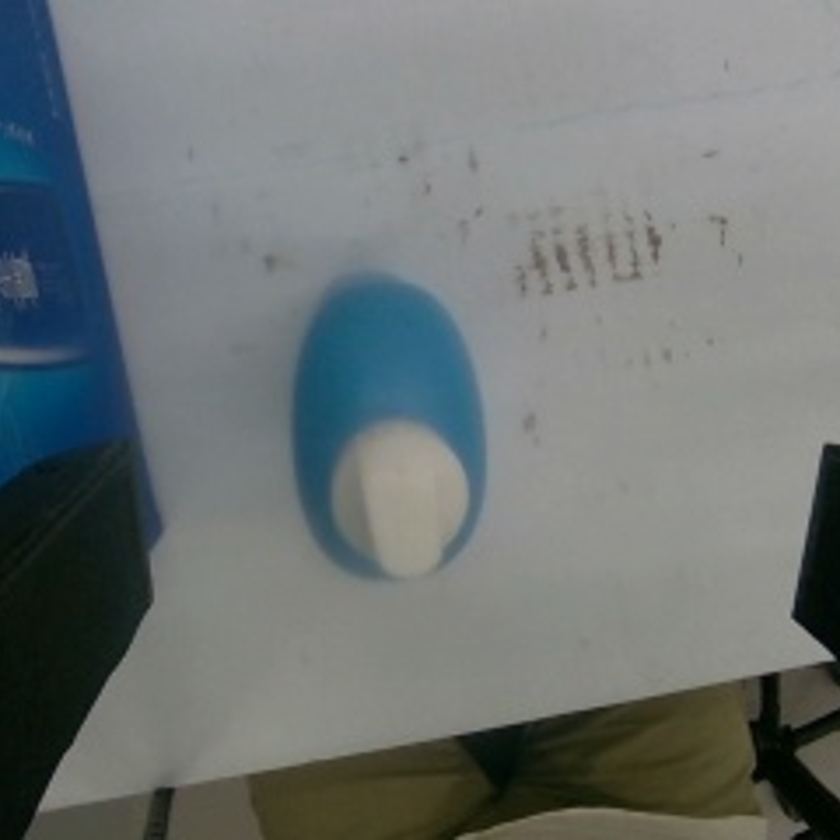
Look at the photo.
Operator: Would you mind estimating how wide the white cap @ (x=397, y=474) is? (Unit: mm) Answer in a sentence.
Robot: The width of the white cap @ (x=397, y=474) is 32 millimeters.
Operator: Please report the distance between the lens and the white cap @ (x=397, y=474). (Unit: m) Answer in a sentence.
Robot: The range from the camera to the white cap @ (x=397, y=474) is 0.175 meters.
